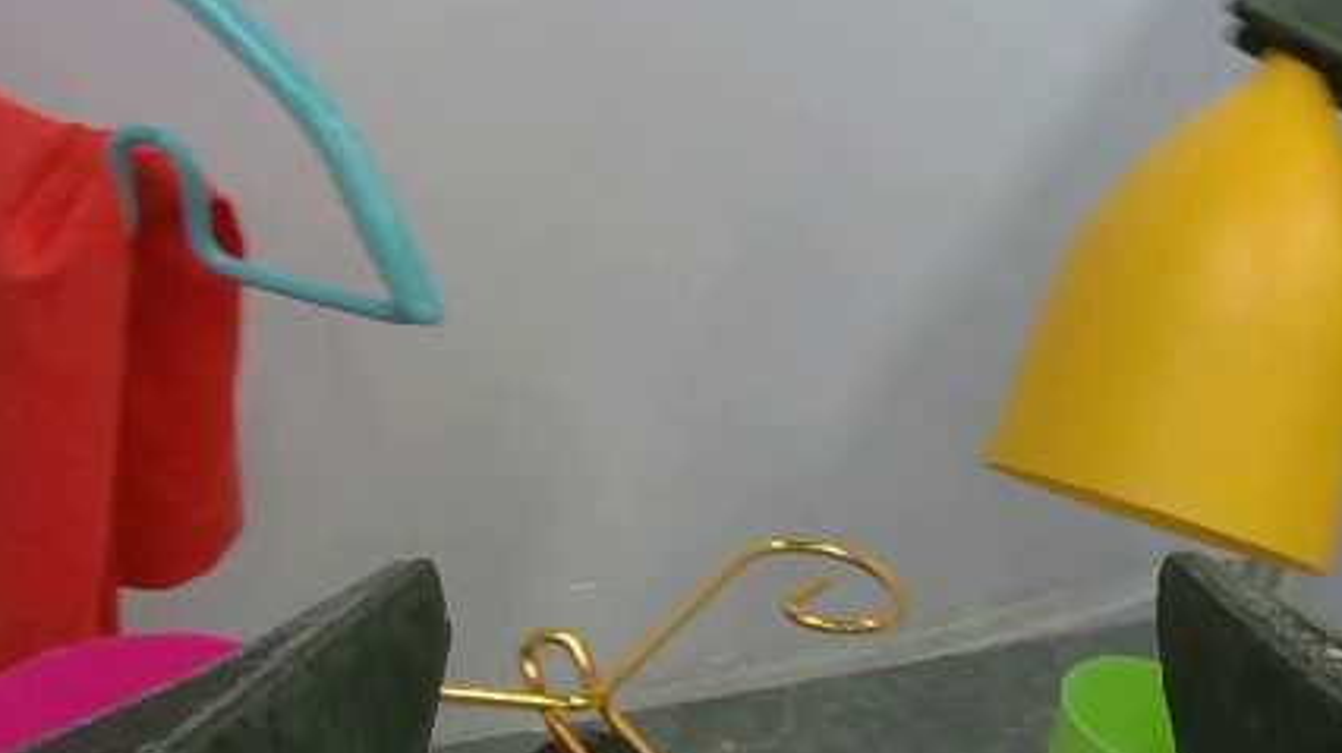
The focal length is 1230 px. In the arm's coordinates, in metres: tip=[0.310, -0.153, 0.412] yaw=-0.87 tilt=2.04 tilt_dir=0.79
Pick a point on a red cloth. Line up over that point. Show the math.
Red cloth: at (11, 363)
Where the gripper would land: below the image
Error right in the image ≈ -0.173 m
Error up in the image ≈ 0.127 m
Image right, in the arm's axes = (cos(yaw), sin(yaw)) = (cos(-0.87), sin(-0.87)) = (0.645, -0.764)
Image up, in the arm's axes = (-sin(yaw), cos(yaw)) = (0.764, 0.645)
Move = error right · image right + error up · image up = -0.173 · (0.645, -0.764) + 0.127 · (0.764, 0.645) = (-0.015, 0.214) m
New position = tip + move = (0.310, -0.153) + (-0.015, 0.214) = (0.295, 0.061) m
Distance to move = √((-0.015)² + 0.214²) = 0.215 m
Lined up before moving (within 0.02 m)? 0.215 ≥ 0.02, so no
